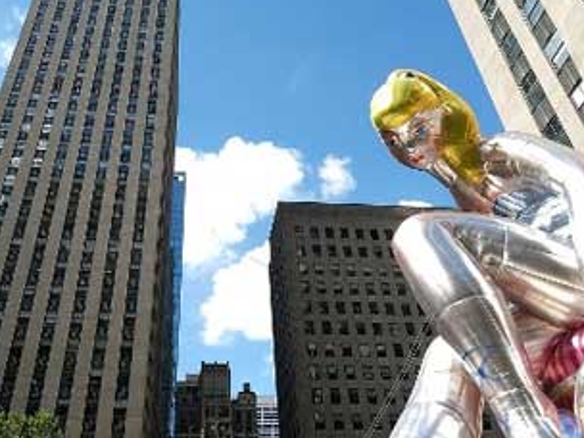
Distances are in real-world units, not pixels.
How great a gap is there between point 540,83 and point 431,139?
2563cm

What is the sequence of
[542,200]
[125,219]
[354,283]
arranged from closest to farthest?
[542,200] < [125,219] < [354,283]

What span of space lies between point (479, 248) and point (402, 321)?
219 feet

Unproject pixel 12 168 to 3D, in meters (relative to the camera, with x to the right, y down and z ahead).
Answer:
(-27.31, -4.98, 60.11)

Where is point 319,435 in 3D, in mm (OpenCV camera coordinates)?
(2493, 20662, 61837)

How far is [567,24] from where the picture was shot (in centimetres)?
2576

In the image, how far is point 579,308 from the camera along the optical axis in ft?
13.5

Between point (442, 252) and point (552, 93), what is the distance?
25793 millimetres

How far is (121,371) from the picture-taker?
162ft

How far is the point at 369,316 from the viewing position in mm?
69801

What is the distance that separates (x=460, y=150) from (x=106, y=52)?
73982 mm

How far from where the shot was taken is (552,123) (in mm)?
27765

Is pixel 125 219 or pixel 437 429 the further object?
pixel 125 219

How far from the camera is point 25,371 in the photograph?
47.6 meters

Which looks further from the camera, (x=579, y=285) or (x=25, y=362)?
(x=25, y=362)

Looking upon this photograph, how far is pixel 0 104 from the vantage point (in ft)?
210

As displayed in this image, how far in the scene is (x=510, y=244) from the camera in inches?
164

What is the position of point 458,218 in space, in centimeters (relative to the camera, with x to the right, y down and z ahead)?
(105, -1, 418)

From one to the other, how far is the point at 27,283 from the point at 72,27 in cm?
3576

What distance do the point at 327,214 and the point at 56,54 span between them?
121 feet

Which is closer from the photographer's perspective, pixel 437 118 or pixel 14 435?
pixel 437 118

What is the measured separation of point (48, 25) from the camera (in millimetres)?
73310

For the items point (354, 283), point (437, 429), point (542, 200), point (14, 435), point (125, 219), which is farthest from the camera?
point (354, 283)
